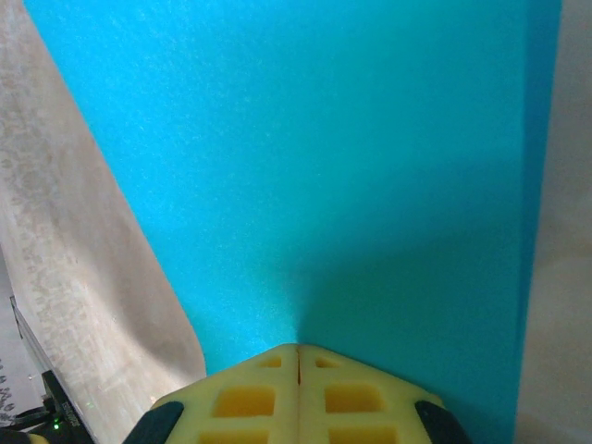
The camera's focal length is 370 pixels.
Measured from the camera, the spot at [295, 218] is 8 cm away.
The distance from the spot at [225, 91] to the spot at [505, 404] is 8 cm.
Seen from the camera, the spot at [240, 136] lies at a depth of 8 cm.
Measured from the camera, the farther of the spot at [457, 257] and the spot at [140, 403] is the spot at [140, 403].
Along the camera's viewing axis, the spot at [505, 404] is 6 cm out.
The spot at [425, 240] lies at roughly 6 cm from the camera.
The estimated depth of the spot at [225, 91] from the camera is 8 cm.
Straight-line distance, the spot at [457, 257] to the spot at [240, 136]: 5 cm.
